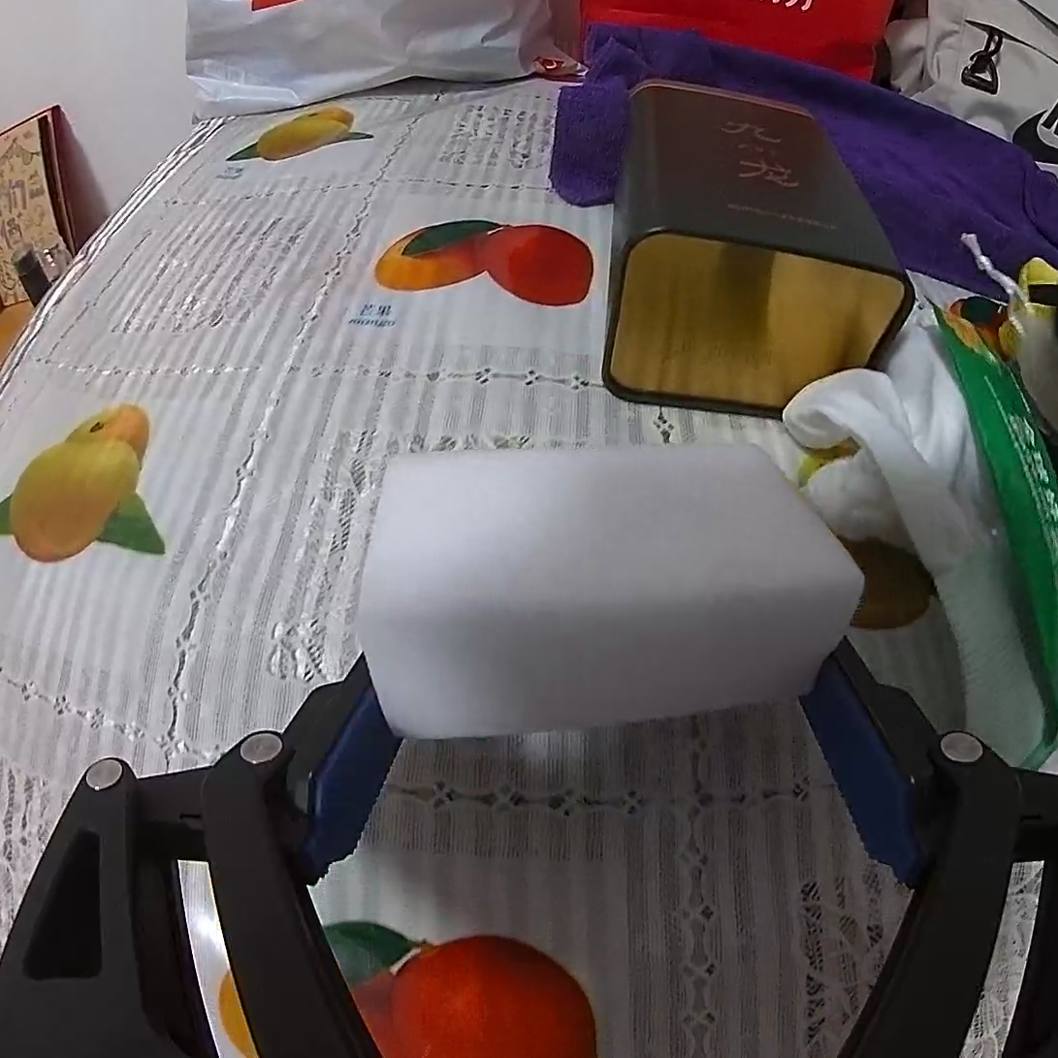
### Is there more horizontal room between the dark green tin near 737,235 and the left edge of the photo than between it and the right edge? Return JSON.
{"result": "yes"}

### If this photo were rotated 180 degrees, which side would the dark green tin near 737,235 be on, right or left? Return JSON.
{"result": "left"}

